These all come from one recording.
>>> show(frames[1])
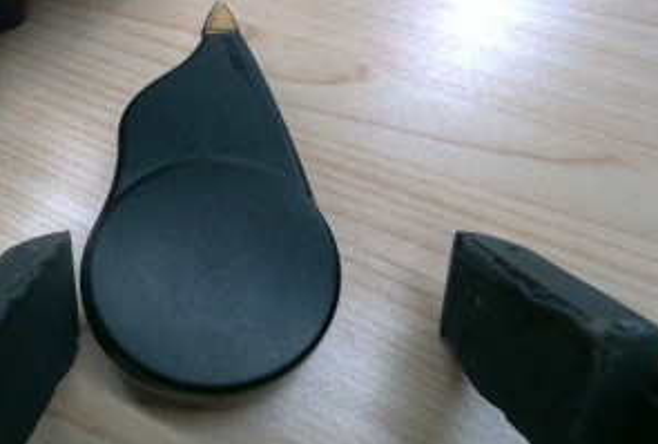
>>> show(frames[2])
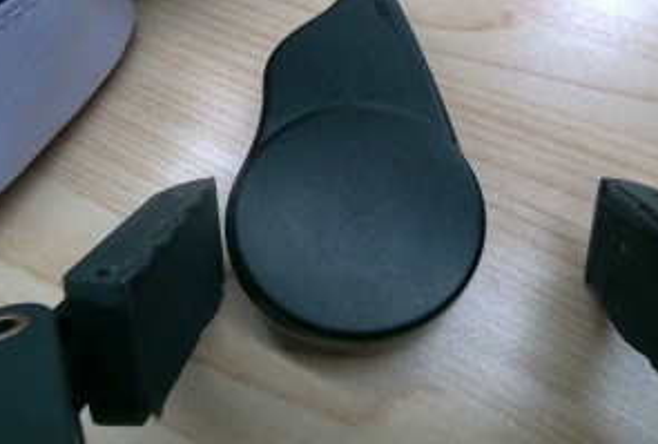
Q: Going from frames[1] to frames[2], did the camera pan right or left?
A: left
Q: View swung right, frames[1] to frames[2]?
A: no
